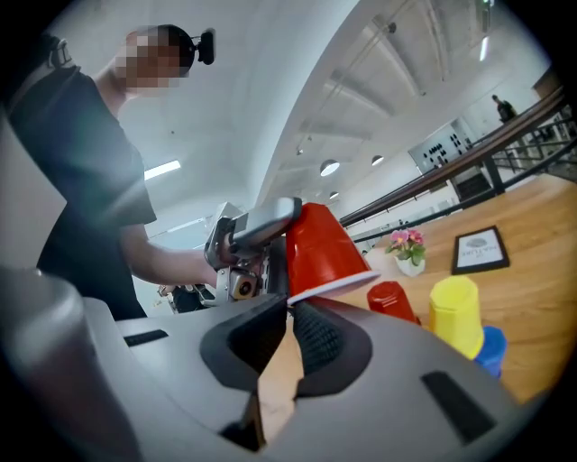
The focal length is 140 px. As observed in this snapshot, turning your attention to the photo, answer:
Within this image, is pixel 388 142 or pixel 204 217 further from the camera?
pixel 388 142

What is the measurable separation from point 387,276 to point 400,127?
5655 millimetres

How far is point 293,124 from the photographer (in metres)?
1.272

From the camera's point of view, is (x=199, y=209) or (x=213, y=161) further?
(x=199, y=209)

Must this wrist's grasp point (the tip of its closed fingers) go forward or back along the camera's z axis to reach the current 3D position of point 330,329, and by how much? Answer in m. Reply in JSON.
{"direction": "back", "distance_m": 0.044}

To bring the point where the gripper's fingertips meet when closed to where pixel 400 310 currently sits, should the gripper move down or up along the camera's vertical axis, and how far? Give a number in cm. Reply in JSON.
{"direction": "down", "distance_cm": 4.1}

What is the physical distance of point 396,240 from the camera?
0.326 metres

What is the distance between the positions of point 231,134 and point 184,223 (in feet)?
7.571

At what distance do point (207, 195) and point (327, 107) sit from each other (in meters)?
3.635

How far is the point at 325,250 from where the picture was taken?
0.087 meters

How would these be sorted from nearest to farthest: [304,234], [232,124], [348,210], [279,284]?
[304,234] < [279,284] < [232,124] < [348,210]

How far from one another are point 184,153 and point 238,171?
1.369 metres

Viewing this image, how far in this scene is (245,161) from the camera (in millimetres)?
2604

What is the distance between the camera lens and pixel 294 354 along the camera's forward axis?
0.884 feet

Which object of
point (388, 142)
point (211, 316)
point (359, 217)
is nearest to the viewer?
point (211, 316)

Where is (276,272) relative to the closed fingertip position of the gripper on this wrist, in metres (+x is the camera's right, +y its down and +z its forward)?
(-0.010, 0.003, 0.062)

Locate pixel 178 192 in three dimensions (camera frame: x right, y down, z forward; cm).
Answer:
(-277.2, -88.6, 279.4)

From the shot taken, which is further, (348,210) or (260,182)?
(348,210)

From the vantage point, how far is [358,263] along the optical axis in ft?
0.252

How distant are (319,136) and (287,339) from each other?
13.816ft

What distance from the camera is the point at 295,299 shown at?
0.095 metres

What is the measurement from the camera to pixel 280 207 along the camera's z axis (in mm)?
112

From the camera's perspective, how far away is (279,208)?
0.112 metres

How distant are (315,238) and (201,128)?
3.020m

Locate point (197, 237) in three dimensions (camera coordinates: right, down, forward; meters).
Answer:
(-2.281, 0.241, 3.000)

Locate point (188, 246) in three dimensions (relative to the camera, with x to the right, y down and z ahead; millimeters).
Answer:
(-2526, 469, 2935)

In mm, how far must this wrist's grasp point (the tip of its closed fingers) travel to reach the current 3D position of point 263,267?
72
